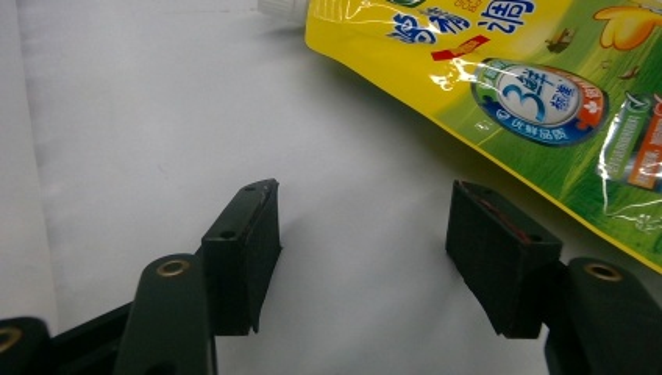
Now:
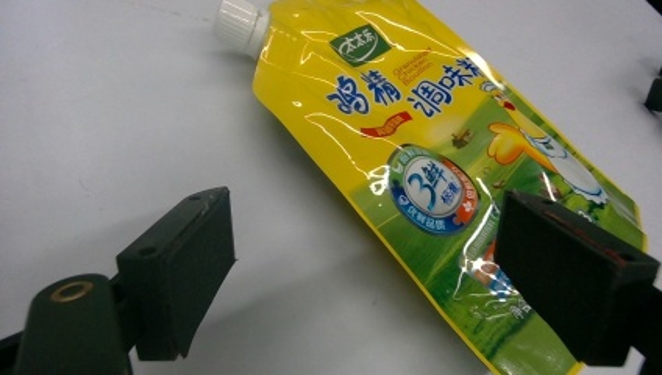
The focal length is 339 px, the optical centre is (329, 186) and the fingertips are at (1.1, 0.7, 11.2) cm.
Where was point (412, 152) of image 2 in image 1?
[499, 64]
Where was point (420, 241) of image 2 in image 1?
[538, 155]
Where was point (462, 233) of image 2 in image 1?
[594, 138]
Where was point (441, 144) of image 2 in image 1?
[533, 54]
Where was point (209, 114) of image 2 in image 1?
[270, 86]
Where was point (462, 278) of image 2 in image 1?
[610, 189]
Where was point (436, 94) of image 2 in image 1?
[512, 8]
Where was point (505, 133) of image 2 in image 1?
[620, 15]
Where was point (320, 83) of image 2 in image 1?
[376, 24]
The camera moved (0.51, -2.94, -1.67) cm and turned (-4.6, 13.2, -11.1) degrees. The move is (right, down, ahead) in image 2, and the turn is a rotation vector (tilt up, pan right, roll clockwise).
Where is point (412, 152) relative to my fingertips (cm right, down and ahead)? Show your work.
Match in image 1: (499, 64)
Lens distortion: small
Corrected for the turn = (499, 64) rotated by (4.6, -13.2, 11.1) degrees = (434, 71)
Disparity in y = 71 − 152 = -81 px
Pixels from centre = 71 − 186 = -115 px
Depth = (focal length × move down − pixels from centre × move ahead) ÷ disparity = (339 × (-2.94) − (-115) × (-1.67)) ÷ (-81) = (-996.66 − 192.05) ÷ (-81) = -1188.71 ÷ (-81) = 14.7 cm
Right of the camera = (x − centre x) × depth ÷ focal length = (412 − 329) × 14.7 ÷ 339 = 3.6 cm
Down from the camera = (y − centre y) × depth ÷ focal length = (152 − 186) × 14.7 ÷ 339 = -1.5 cm
Offset = (right, down, depth) − fingertips = (3.6, -1.5, 14.7) − (1.1, 0.7, 11.2) = (2.5, -2.2, 3.5) cm
Between the fingers? no
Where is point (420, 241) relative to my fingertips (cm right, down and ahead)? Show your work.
Match in image 1: (538, 155)
Lens distortion: small
Corrected for the turn = (538, 155) rotated by (4.6, -13.2, 11.1) degrees = (448, 162)
Disparity in y = 162 − 241 = -79 px
Pixels from centre = 162 − 186 = -24 px
Depth = (focal length × move down − pixels from centre × move ahead) ÷ disparity = (339 × (-2.94) − (-24) × (-1.67)) ÷ (-79) = (-996.66 − 40.08) ÷ (-79) = -1036.74 ÷ (-79) = 13.1 cm
Right of the camera = (x − centre x) × depth ÷ focal length = (420 − 329) × 13.1 ÷ 339 = 3.5 cm
Down from the camera = (y − centre y) × depth ÷ focal length = (241 − 186) × 13.1 ÷ 339 = 2.1 cm
Offset = (right, down, depth) − fingertips = (3.5, 2.1, 13.1) − (1.1, 0.7, 11.2) = (2.4, 1.4, 1.9) cm
Between the fingers? no
